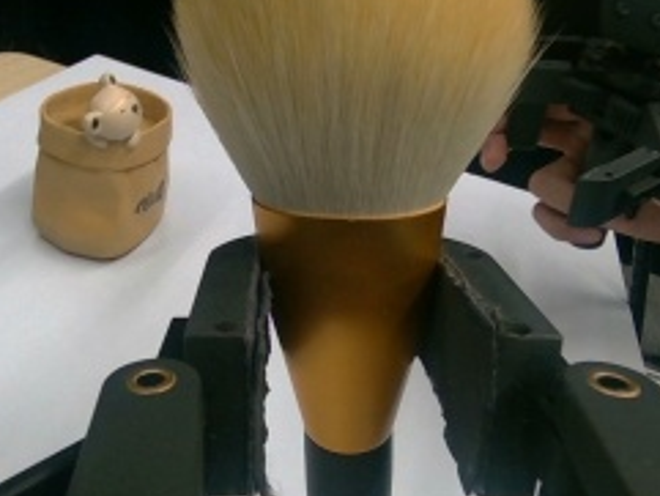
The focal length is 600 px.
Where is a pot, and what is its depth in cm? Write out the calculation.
Position in the image: (99, 174)
Endpoints: (95, 259), (108, 76)
Span in pixels = sqrt((108 - 95)^2 + (259 - 76)^2) = 183 px
Actual span: about 10.3 cm
Depth = focal length * actual span / span in pixels = 600 * 10.3 / 183 = 33.8 cm
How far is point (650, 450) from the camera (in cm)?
5.1
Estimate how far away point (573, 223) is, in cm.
22.9
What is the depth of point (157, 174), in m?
0.346
